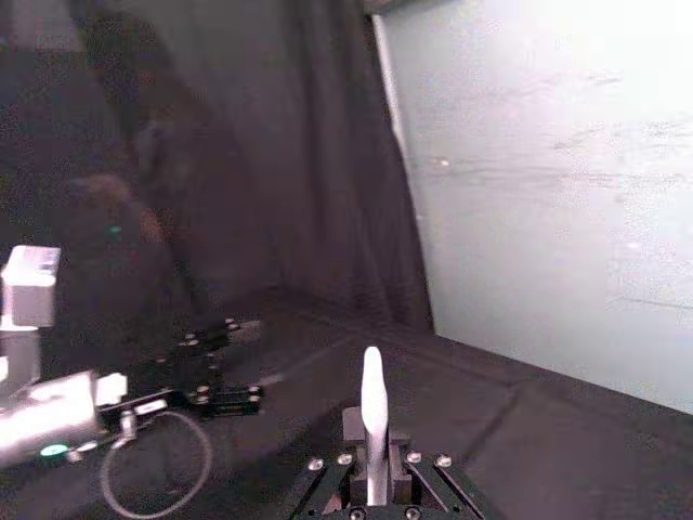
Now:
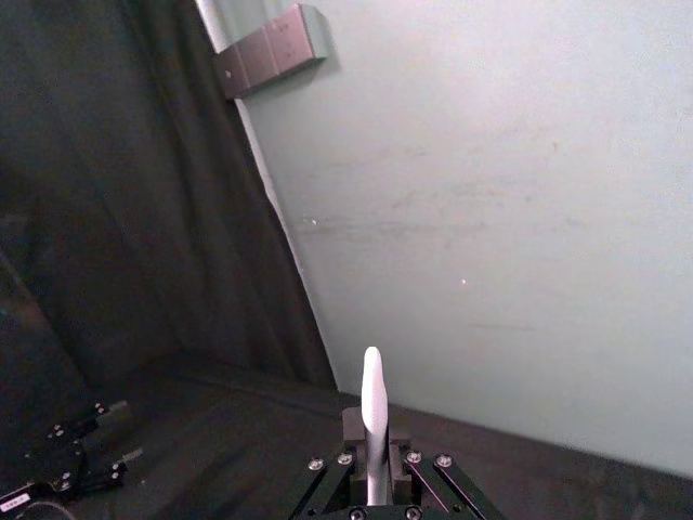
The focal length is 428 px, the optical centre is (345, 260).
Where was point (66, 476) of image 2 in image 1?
[203, 389]
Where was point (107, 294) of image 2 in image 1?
[221, 217]
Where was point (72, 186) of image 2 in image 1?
[198, 99]
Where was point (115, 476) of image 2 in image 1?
[254, 398]
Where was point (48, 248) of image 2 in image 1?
[171, 162]
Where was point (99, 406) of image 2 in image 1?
[230, 322]
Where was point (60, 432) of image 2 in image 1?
[194, 342]
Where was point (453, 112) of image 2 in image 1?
[675, 22]
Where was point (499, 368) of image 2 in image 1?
[658, 354]
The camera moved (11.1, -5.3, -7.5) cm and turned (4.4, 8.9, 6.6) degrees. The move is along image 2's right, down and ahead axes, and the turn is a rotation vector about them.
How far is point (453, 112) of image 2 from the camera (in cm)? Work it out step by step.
Same point in image 1: (675, 22)
Lens distortion: small
Corrected for the turn = (675, 22) rotated by (-4.4, -8.9, -6.6) degrees = (547, 55)
Parallax in x = 547 - 453 = 94 px
Pixels from centre = 547 - 345 = 202 px
Depth = (focal length * move right - pixels from centre * move ahead) / parallax = (428 * 11.1 - 202 * (-7.5)) / 94 = (4750.8 - (-1515)) / 94 = 6265.8 / 94 = 66.7 cm
